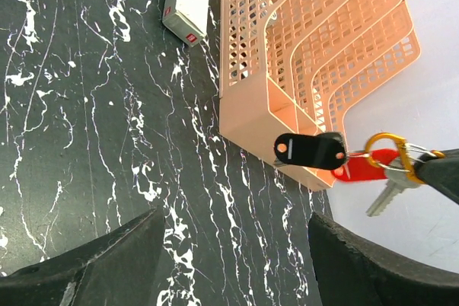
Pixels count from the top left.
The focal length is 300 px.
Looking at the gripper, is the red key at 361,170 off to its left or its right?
right
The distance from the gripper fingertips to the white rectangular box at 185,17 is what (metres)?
roughly 0.348 m
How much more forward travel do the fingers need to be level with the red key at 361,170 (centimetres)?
roughly 4.9 cm
